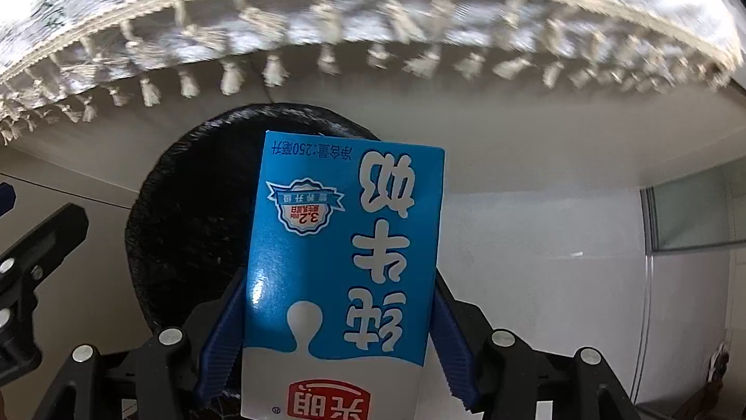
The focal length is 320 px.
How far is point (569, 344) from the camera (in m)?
0.813
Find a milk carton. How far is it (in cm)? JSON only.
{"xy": [342, 258], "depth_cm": 10.2}
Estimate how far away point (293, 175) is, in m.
0.106
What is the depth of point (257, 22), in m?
0.127
